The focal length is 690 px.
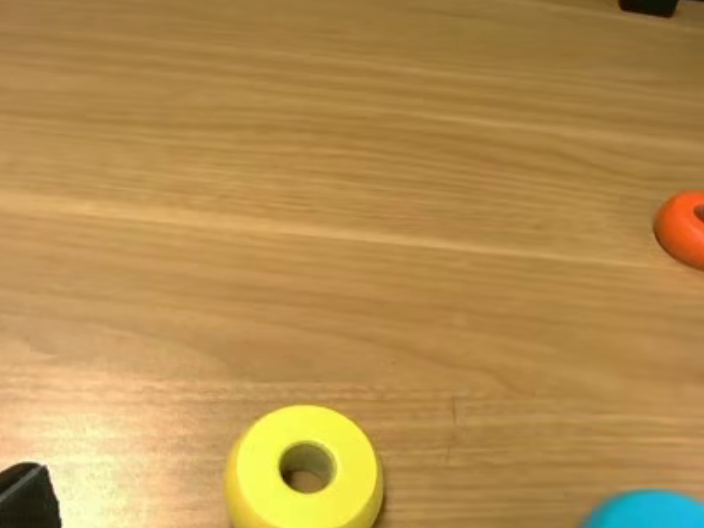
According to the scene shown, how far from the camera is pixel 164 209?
30.4cm

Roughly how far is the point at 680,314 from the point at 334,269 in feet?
0.52

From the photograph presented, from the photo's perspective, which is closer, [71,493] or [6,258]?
[71,493]

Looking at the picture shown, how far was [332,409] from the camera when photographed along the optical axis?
0.799 ft

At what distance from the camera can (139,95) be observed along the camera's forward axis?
363mm

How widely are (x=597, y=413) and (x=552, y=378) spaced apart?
21 mm

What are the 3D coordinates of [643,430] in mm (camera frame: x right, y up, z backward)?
(111, -63, -256)

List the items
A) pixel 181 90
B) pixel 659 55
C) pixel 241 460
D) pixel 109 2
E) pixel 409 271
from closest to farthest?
pixel 241 460
pixel 409 271
pixel 181 90
pixel 109 2
pixel 659 55

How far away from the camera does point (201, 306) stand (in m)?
0.27

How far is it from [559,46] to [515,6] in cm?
6.2

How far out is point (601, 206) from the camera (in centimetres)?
35.5

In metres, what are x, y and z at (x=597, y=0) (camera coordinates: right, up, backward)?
(0.202, 0.216, -0.557)

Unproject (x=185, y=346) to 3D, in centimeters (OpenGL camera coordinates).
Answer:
(-6.1, -3.0, -25.4)

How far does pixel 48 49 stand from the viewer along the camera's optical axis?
15.01 inches

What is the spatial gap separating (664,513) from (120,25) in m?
0.38

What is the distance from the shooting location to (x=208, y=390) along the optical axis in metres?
0.24

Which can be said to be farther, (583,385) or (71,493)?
(583,385)

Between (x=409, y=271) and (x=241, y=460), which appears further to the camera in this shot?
(x=409, y=271)

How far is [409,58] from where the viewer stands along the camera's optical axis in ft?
1.43

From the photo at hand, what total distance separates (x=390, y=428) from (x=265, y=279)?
83 millimetres

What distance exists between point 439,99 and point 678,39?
24.8cm

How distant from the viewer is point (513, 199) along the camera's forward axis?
34.7 centimetres

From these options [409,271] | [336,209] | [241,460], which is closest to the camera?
[241,460]
